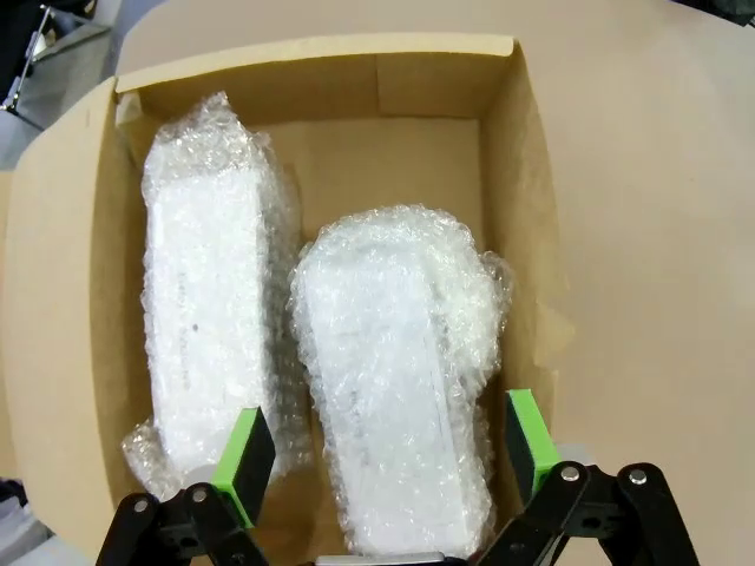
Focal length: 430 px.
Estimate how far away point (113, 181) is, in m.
0.168
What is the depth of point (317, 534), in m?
0.224
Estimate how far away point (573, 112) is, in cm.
23.8
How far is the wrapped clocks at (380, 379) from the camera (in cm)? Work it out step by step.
Actual size ≈ 6.9 cm
Endpoints: (307, 378), (488, 382)
Size in pixels = √((488 - 307)² + (382 - 378)²) = 181 px
Distance = focal length · actual size / size in pixels = 430 · 6.9 / 181 = 16.4 cm
